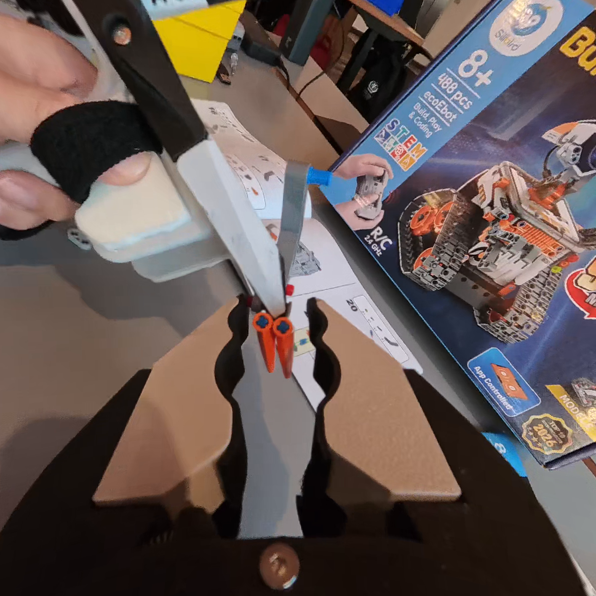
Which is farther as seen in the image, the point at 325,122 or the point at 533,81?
the point at 325,122

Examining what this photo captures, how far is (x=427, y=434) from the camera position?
0.073 meters

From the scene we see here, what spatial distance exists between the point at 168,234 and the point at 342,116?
576 millimetres

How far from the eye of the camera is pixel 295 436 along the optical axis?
19.7cm

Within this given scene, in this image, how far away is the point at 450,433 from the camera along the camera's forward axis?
0.074 m

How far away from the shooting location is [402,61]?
2432 mm

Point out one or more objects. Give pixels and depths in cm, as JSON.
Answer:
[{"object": "large blue toy box", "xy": [537, 231], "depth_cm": 27.2}, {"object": "beam", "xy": [291, 223], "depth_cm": 13.4}, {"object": "grey table", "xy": [11, 363], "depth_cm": 15.0}]

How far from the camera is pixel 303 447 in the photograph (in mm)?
195

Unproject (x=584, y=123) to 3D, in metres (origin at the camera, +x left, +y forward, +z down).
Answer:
(-0.205, 0.267, -0.122)

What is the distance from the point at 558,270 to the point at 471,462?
10.13 inches

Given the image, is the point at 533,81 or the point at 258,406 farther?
the point at 533,81

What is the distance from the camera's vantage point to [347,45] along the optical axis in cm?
407.9

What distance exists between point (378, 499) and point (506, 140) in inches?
12.36

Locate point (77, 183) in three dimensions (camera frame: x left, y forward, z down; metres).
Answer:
(0.075, 0.116, -0.037)

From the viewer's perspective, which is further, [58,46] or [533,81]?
[533,81]

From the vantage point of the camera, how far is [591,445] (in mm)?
246

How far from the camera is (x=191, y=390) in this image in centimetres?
8.4

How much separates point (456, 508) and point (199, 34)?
0.467 m
